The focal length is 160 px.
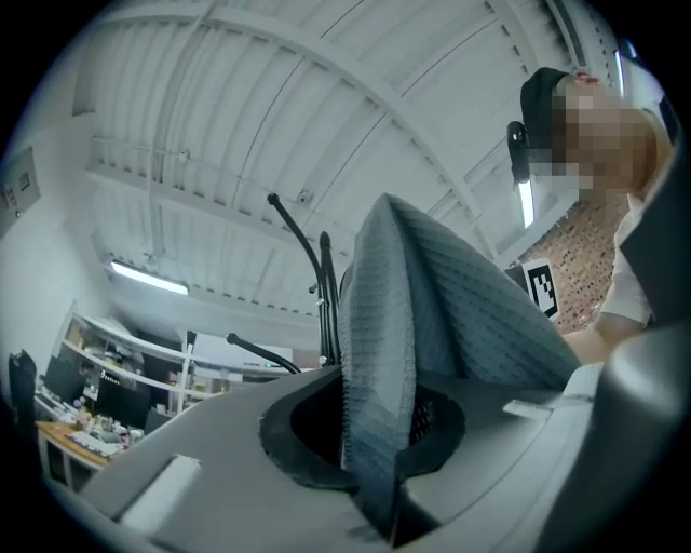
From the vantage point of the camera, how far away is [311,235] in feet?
5.647

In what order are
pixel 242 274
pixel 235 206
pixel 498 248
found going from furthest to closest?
pixel 498 248 > pixel 242 274 > pixel 235 206

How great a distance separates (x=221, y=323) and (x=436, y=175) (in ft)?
12.288

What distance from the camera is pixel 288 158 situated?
1.105 meters

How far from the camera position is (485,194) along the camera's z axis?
153.5 cm

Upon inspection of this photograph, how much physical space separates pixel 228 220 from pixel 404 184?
5.518 ft

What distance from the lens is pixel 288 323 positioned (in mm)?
2783

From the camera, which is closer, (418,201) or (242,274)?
(418,201)

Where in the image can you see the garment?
(432, 314)

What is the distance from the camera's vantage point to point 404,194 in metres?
1.497

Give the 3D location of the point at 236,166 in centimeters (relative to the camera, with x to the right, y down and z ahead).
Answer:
(-92.7, -93.9, 105.0)

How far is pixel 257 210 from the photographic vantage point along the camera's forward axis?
138.8cm

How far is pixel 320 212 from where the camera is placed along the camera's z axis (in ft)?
5.012

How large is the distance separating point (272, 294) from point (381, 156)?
7.438 feet

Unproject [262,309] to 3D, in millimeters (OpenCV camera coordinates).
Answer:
(-1422, 508, 2527)

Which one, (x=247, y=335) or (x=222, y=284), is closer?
(x=222, y=284)

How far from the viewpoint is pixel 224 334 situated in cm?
255.0

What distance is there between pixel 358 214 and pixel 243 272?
163.2cm
